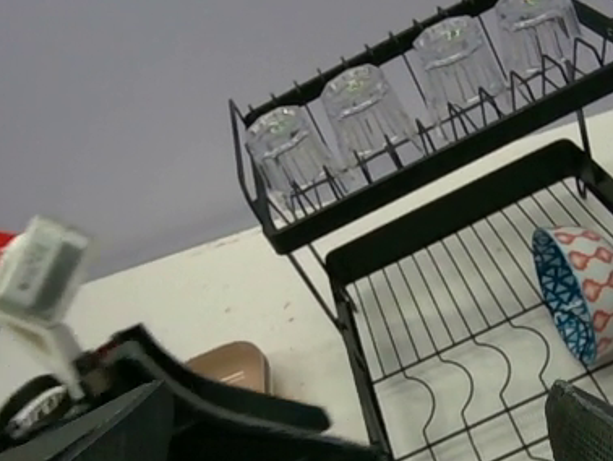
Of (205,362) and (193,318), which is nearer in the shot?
(205,362)

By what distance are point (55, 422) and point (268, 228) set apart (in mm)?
194

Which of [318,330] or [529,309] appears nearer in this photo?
[529,309]

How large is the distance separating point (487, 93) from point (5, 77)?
66.4 centimetres

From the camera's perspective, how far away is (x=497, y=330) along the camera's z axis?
56.9cm

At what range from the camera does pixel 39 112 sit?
902 mm

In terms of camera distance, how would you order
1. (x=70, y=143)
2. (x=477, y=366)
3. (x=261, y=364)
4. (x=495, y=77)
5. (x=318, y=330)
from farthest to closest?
(x=70, y=143) > (x=318, y=330) > (x=261, y=364) > (x=477, y=366) > (x=495, y=77)

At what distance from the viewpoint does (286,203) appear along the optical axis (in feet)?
1.549

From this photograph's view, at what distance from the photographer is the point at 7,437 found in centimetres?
25.2

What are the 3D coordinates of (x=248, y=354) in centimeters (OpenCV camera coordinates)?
(-6.0, 13.2, 67.3)

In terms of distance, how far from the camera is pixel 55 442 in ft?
0.351

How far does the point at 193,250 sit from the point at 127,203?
0.120 metres

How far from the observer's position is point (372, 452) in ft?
0.875

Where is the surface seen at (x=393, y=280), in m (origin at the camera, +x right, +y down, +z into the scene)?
(0.095, 0.054, 0.692)

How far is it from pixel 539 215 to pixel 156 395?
1.947ft

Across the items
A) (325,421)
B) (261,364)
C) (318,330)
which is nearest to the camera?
(325,421)

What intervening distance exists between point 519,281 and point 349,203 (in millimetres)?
271

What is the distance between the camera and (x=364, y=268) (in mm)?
700

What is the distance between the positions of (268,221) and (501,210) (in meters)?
0.350

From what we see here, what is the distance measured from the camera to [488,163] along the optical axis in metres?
0.777

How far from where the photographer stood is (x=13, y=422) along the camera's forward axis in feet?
0.855

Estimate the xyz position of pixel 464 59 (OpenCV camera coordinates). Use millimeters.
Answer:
(116, -124, 471)

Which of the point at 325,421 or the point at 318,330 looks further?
the point at 318,330
